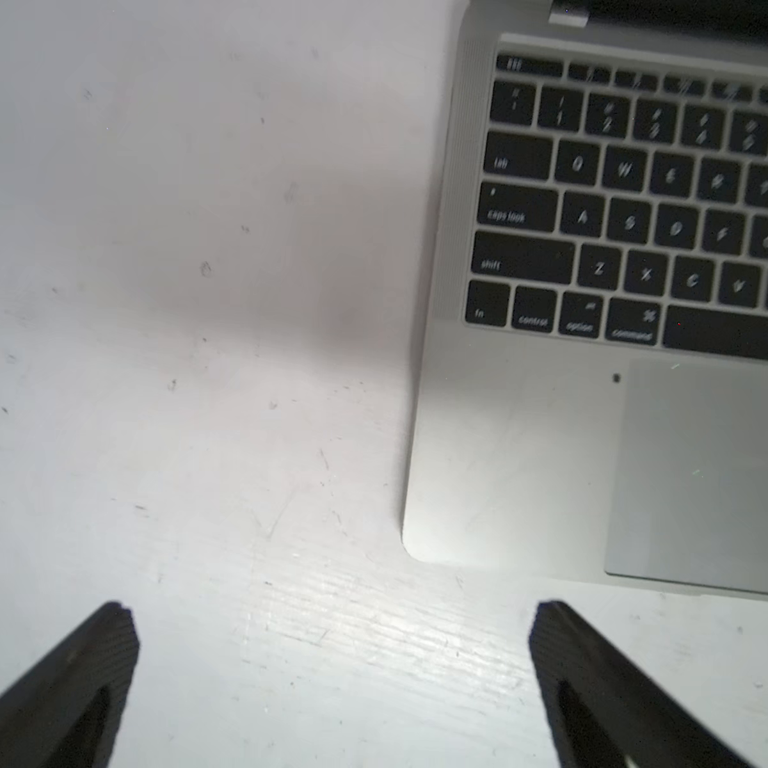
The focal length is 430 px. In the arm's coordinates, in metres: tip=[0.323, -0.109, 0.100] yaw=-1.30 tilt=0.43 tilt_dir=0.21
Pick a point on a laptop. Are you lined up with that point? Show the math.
Laptop: at (685, 409)
Going straight down, the gripper lands at: (330, 491)
Offset right in the image ≈ 0.149 m
Offset up in the image ≈ 0.032 m
Image right, in the arm's axes = (cos(yaw), sin(yaw)) = (cos(-1.30), sin(-1.30)) = (0.267, -0.964)
Image up, in the arm's axes = (-sin(yaw), cos(yaw)) = (0.964, 0.267)
Move = offset right × image right + offset up × image up = 0.149 × (0.267, -0.964) + 0.032 × (0.964, 0.267) = (0.071, -0.135) m
Target = tip + move = (0.323, -0.109) + (0.071, -0.135) = (0.394, -0.244) m
Length of the move = √(0.071² + (-0.135)²) = 0.153 m
Lined up (within 0.02 m)? 0.153 ≥ 0.02, so no
